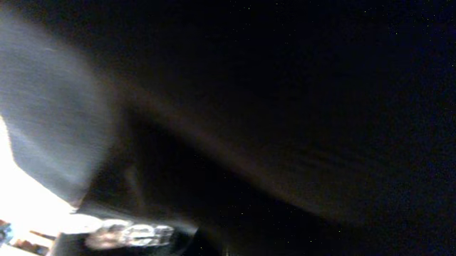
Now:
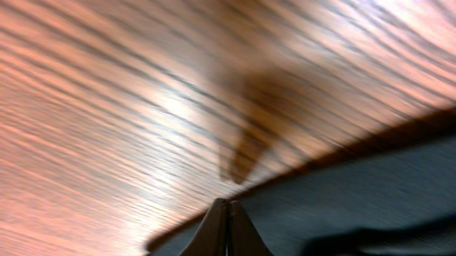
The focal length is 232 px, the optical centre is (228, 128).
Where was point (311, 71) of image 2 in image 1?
out of view
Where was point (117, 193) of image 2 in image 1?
out of view
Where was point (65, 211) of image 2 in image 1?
out of view
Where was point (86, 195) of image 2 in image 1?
out of view
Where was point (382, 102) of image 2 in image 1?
out of view
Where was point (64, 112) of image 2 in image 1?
out of view
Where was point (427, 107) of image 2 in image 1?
out of view
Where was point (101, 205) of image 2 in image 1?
out of view
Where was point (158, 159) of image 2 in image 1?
out of view
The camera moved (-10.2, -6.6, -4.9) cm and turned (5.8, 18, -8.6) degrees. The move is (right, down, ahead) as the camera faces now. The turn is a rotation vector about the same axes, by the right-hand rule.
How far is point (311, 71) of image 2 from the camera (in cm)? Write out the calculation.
Same point in image 1: out of view, so can't triangulate
Estimated depth ~ 6.9 cm
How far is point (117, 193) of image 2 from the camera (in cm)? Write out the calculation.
Same point in image 1: out of view, so can't triangulate
Estimated depth ~ 11.8 cm
